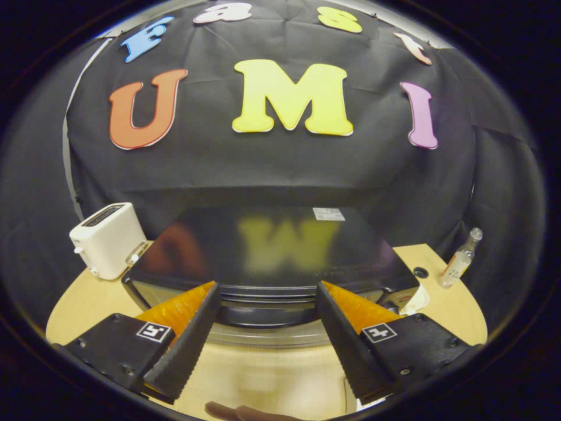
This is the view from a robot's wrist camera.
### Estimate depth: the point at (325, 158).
51.9 centimetres

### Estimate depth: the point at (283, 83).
43.0 centimetres

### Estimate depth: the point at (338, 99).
45.6 centimetres

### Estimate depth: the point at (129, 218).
41.4 centimetres

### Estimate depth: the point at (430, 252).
49.3 centimetres

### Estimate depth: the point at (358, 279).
16.5 centimetres

